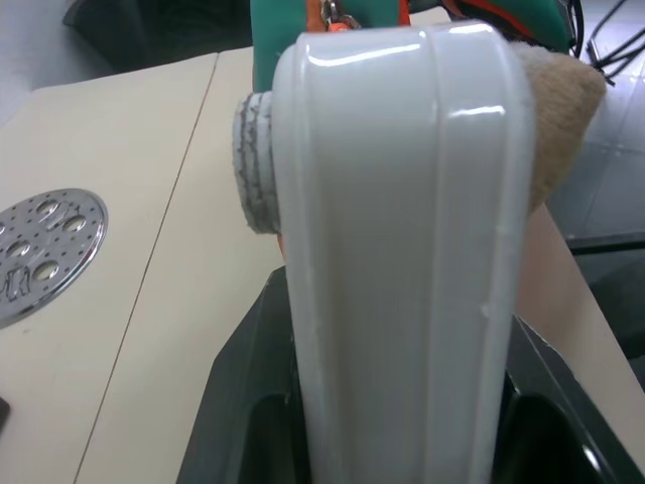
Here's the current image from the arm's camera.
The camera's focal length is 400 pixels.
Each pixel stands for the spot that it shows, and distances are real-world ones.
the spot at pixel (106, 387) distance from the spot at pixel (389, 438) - 36 cm
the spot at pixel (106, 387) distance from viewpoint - 34 cm
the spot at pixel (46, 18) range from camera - 78 cm
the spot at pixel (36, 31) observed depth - 77 cm
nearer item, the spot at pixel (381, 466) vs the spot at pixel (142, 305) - the spot at pixel (381, 466)
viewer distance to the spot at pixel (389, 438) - 6 cm
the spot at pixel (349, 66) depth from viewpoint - 6 cm
